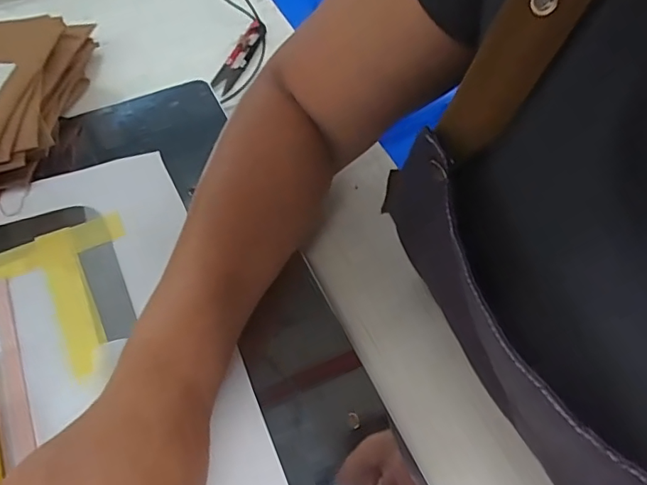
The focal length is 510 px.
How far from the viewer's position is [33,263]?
353 mm

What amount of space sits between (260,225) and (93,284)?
138 millimetres

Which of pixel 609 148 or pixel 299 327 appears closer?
pixel 609 148

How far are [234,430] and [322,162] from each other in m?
0.18

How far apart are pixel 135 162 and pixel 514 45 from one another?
0.976 ft

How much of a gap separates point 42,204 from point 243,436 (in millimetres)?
230

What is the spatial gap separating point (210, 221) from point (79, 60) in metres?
0.28

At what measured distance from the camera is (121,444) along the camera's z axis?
221 mm

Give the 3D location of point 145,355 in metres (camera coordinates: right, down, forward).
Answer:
(-0.092, 0.058, 0.259)

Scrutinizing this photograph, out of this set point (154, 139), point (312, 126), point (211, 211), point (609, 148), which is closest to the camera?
point (609, 148)

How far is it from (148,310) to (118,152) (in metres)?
0.24

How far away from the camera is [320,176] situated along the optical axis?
0.35 meters

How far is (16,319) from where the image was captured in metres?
0.33

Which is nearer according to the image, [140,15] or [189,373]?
[189,373]

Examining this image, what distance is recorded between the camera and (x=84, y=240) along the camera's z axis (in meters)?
0.36

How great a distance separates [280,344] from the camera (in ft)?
1.35

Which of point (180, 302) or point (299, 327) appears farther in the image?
point (299, 327)

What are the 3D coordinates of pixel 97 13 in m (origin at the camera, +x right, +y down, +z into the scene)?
(-0.254, -0.257, 0.577)

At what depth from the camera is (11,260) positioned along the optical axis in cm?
35.1

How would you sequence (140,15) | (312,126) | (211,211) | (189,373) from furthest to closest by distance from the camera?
(140,15) → (312,126) → (211,211) → (189,373)

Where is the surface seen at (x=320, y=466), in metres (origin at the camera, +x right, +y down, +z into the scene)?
(-0.004, 0.251, 0.564)

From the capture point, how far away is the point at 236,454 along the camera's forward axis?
0.992 feet

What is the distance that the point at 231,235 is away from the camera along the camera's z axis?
11.61 inches
